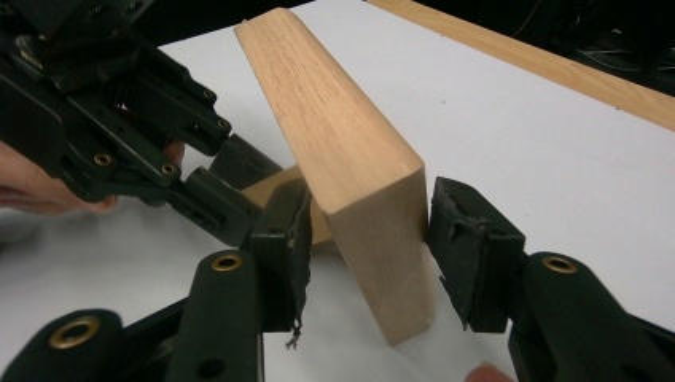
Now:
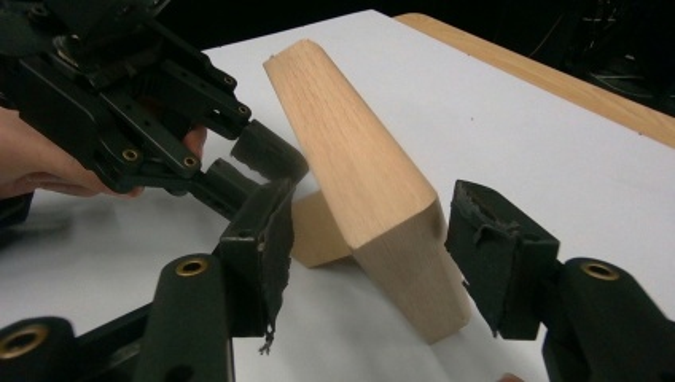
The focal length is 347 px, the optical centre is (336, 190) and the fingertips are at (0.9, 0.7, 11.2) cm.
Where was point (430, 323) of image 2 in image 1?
[395, 321]
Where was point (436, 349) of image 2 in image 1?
[402, 348]
